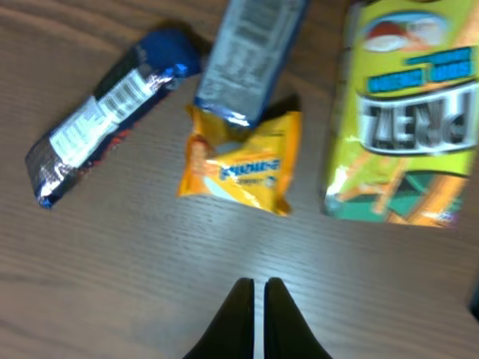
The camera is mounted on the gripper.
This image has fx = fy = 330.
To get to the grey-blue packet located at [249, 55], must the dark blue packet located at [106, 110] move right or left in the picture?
right

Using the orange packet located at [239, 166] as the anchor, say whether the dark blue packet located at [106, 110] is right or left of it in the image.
left

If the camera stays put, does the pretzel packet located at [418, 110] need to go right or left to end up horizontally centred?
left

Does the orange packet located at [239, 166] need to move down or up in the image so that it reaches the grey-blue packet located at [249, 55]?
up

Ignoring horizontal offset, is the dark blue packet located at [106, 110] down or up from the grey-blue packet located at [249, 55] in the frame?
down

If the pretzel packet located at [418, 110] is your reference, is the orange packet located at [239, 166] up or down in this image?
down

